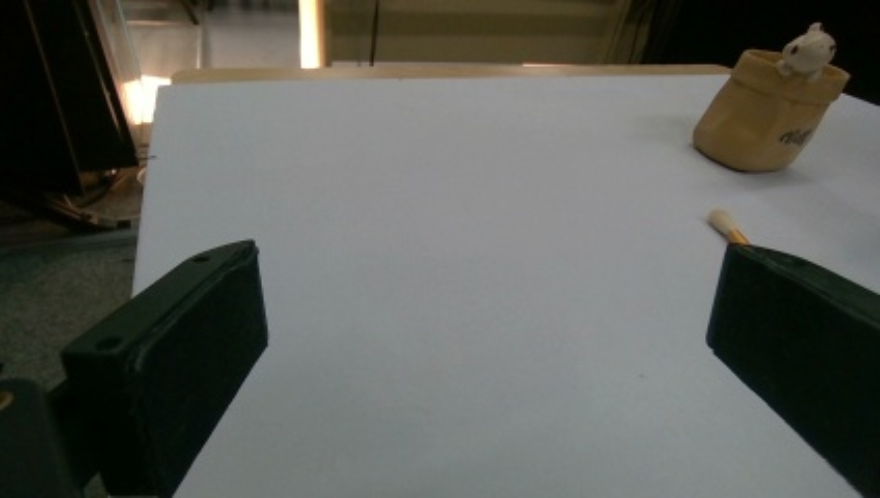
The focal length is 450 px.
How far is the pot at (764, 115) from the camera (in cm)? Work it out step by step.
Real size ~ 7.6 cm
Edges: (733, 70), (817, 127)
Size in pixels = sqrt((817 - 733)**2 + (127 - 70)**2) = 102 px
Distance = focal length * real size / size in pixels = 450 * 7.6 / 102 = 33.5 cm
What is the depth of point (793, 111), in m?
0.33
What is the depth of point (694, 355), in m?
0.20
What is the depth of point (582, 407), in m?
0.17
